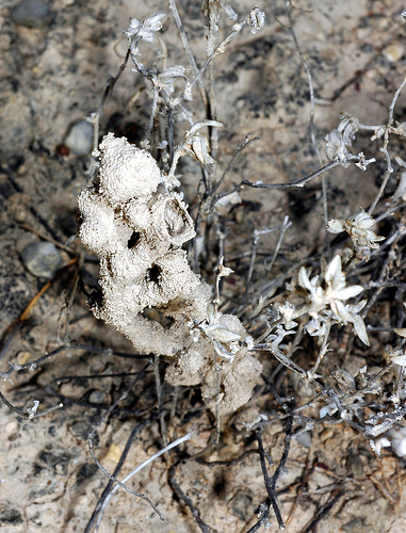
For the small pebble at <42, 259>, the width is 10 mm.
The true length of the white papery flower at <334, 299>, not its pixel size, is 17 mm.
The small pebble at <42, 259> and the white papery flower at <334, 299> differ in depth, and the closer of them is the white papery flower.
